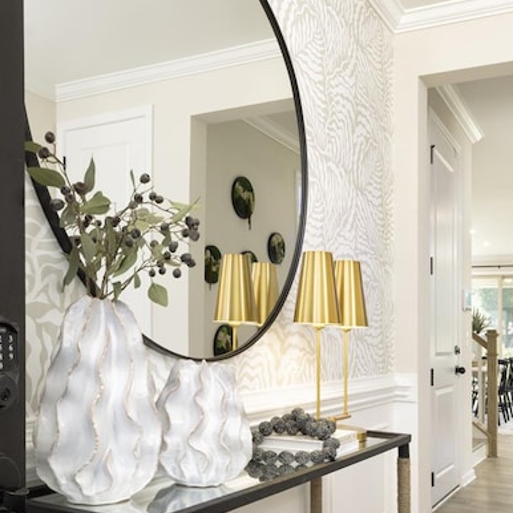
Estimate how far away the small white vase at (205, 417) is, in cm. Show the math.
Edges: (204, 361), (204, 488)
True size ~ 26.2 cm
Apparent size = 488 - 361 = 127 px
Focal length ~ 660 px
Depth = focal length * true size / apparent size = 660 * 26.2 / 127 = 136.2 cm
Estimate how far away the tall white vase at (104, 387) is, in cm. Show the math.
Edges: (98, 298), (97, 506)
True size ~ 36.5 cm
Apparent size = sqrt((98 - 97)**2 + (506 - 298)**2) = 208 px
Depth = focal length * true size / apparent size = 660 * 36.5 / 208 = 115.8 cm
